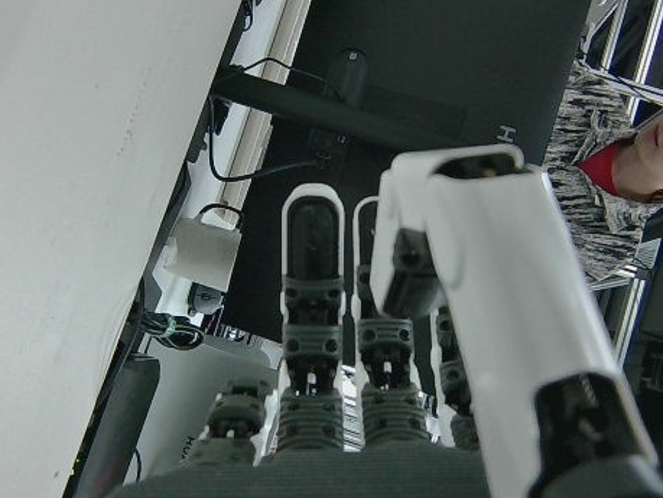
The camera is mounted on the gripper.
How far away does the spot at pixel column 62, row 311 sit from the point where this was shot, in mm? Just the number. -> 434
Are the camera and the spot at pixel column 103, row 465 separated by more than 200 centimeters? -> No
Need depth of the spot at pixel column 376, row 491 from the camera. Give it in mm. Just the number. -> 109
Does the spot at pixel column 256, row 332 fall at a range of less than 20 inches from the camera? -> No
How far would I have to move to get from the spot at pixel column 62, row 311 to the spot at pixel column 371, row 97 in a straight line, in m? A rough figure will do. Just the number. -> 0.47
